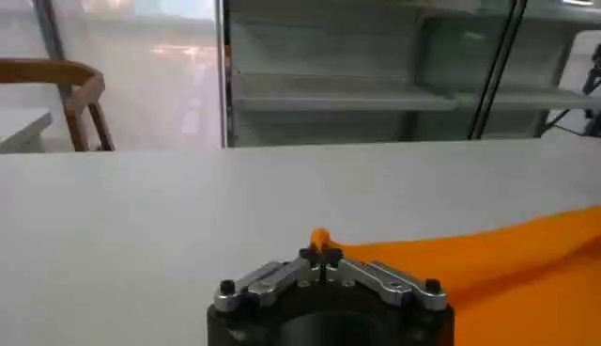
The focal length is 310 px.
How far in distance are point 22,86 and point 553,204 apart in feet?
6.186

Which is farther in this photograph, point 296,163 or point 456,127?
point 456,127

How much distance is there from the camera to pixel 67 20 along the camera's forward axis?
1287 mm

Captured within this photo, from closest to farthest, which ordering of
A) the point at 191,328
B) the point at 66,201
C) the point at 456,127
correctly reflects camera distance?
the point at 191,328
the point at 66,201
the point at 456,127

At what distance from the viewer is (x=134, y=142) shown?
1.573 meters

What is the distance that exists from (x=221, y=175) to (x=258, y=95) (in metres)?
0.714

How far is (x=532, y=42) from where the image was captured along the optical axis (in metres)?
1.630

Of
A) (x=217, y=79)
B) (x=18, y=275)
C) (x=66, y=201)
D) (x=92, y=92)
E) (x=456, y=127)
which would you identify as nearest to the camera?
(x=18, y=275)

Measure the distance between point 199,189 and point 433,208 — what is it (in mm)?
298

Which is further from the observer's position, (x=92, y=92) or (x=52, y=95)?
(x=52, y=95)

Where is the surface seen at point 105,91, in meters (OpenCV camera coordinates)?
(-0.919, -0.400, 1.443)

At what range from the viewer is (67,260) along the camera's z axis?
26.9 cm

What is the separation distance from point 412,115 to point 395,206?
4.252 feet

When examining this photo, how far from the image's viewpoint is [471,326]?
237 mm

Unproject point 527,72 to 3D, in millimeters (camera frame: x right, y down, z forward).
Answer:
(1256, -578, 1708)

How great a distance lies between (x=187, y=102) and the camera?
1.545 metres

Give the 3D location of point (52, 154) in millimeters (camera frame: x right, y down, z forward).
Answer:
(-358, -32, 441)

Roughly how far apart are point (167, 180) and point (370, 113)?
1290mm

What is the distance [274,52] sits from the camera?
132.9 cm

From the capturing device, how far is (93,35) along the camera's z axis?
4.373 feet

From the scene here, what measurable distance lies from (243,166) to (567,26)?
2043 mm

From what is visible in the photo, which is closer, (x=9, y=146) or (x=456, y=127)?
(x=9, y=146)

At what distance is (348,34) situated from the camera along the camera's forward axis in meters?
1.370
